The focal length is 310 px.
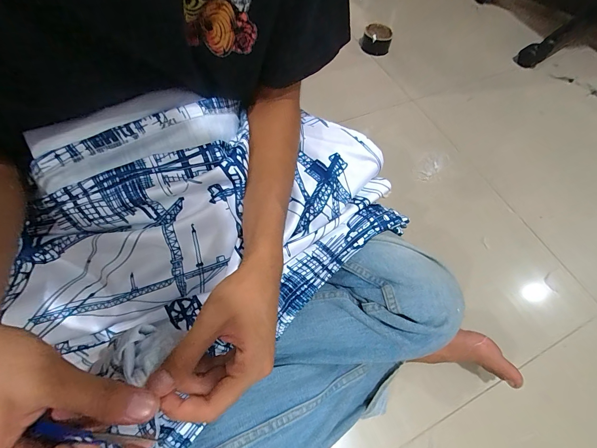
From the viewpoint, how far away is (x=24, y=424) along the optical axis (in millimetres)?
165

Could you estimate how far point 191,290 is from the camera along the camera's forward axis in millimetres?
331

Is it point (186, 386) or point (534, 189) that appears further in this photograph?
point (534, 189)

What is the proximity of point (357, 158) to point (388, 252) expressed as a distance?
142 mm

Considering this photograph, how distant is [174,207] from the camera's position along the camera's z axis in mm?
329

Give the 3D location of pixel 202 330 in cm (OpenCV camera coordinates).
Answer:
(-7.3, 8.1, 23.2)

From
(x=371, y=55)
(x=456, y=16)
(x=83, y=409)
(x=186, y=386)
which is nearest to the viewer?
(x=83, y=409)

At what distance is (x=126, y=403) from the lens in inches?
7.39

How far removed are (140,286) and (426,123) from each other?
2.389 feet

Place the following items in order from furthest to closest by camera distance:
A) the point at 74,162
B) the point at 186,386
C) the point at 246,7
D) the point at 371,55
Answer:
the point at 371,55, the point at 74,162, the point at 246,7, the point at 186,386

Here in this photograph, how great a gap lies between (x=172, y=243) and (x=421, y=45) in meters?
1.706

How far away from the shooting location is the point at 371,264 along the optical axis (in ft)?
1.280

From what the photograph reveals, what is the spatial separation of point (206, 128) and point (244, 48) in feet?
0.320

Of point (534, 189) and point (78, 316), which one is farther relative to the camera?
point (534, 189)

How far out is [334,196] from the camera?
0.419 m

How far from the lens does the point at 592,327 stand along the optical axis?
526mm

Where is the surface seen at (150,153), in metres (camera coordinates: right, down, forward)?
(-0.156, -0.075, 0.323)

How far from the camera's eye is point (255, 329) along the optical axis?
23.7cm

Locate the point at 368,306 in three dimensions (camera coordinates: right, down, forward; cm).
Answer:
(8.6, 10.1, 37.3)

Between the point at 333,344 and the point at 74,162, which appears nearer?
the point at 74,162

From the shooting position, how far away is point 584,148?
34.96 inches

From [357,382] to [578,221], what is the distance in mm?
1063

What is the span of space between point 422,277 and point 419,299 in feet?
0.098
